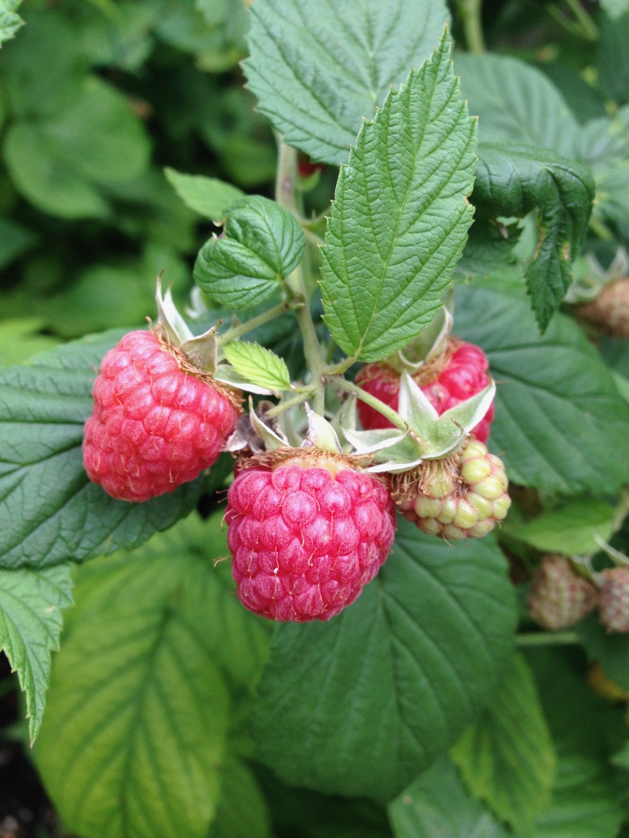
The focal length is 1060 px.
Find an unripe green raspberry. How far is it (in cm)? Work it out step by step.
Position in the image: (461, 497)
Edge pixels: (397, 503), (506, 486)
Span in the image = √((506 − 397)² + (503 − 486)²) = 110 px
Physical span ≈ 1.3 cm
Depth = focal length × physical span / span in the image = 1060 × 1.3 / 110 = 12.5 cm
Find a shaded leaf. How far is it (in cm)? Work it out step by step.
Position in the image: (389, 670)
Edge pixels: (281, 776), (502, 557)
Span in the image = √((502 − 281)² + (776 − 557)²) = 311 px
Physical span ≈ 5.0 cm
Depth = focal length × physical span / span in the image = 1060 × 5.0 / 311 = 17.0 cm
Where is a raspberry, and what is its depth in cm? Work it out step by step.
Position in the image: (153, 419)
Edge pixels: (133, 499), (170, 346)
Span in the image = √((170 − 133)² + (499 − 346)²) = 157 px
Physical span ≈ 1.9 cm
Depth = focal length × physical span / span in the image = 1060 × 1.9 / 157 = 12.8 cm
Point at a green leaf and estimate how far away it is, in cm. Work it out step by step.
Position in the image: (399, 215)
Edge pixels: (359, 358), (447, 38)
Span in the image = √((447 − 359)² + (358 − 38)²) = 332 px
Physical span ≈ 3.9 cm
Depth = focal length × physical span / span in the image = 1060 × 3.9 / 332 = 12.5 cm
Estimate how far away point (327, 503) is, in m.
0.123
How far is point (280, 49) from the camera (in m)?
0.154
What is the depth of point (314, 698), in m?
0.170
